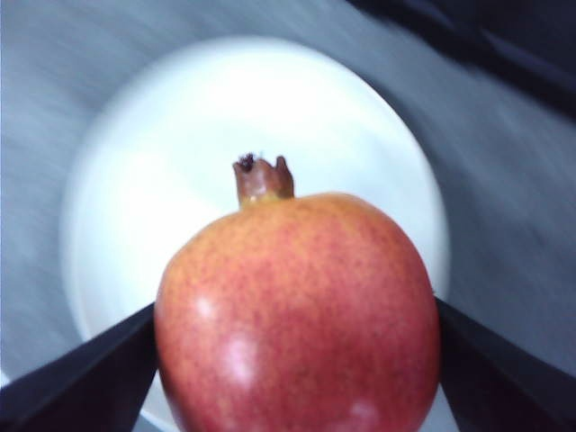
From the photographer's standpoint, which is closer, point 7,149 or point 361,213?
point 361,213

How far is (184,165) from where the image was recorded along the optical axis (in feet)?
0.810

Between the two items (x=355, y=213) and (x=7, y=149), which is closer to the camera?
(x=355, y=213)

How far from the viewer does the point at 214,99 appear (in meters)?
0.235

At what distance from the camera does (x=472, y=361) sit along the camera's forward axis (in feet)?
0.313

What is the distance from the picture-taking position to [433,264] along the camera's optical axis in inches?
8.12

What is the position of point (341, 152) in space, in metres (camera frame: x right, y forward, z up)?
(0.025, 0.222, 0.034)

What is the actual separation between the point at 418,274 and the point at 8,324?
0.906 feet

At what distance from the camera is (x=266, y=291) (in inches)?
3.33

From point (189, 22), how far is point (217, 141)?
84mm

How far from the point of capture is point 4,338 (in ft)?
0.859

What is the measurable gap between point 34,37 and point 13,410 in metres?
0.308

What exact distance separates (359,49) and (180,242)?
0.152m

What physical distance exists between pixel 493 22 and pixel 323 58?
0.084 metres

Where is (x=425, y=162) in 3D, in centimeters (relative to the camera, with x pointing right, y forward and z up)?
(6.0, 19.1, 2.5)

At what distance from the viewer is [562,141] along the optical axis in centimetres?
20.0

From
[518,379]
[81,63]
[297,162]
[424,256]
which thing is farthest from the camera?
[81,63]

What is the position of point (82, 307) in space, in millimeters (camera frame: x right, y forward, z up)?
(-119, 228, -51)

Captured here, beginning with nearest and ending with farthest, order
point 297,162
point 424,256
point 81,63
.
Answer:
1. point 424,256
2. point 297,162
3. point 81,63

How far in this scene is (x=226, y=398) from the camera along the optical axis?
3.18 inches

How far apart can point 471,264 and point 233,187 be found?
0.134 m

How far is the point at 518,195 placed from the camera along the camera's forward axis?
0.662 ft

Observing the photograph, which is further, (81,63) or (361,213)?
(81,63)
